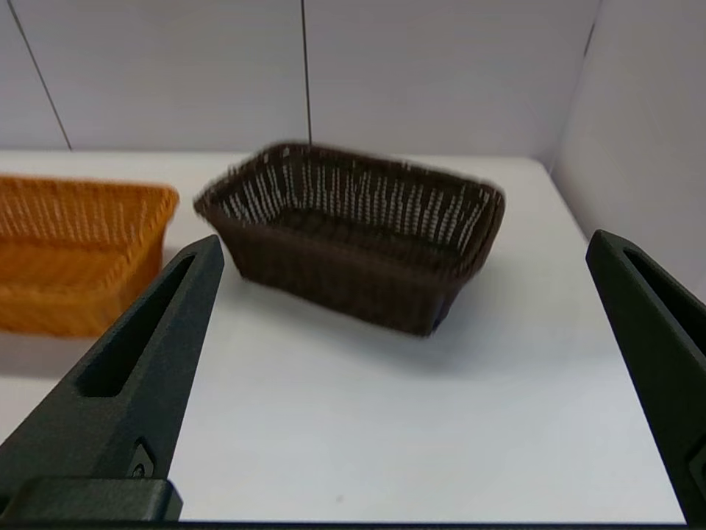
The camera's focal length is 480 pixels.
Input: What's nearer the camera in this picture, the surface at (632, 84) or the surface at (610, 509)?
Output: the surface at (610, 509)
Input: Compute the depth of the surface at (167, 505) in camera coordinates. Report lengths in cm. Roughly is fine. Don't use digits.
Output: six centimetres
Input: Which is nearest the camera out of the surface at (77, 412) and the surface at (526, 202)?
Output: the surface at (77, 412)
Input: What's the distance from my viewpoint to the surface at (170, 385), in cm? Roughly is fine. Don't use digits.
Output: nine centimetres
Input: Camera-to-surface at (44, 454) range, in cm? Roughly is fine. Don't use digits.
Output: seven centimetres
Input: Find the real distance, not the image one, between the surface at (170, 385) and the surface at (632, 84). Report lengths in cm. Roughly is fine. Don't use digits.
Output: sixty-three centimetres
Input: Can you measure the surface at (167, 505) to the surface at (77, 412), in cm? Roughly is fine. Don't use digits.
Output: two centimetres
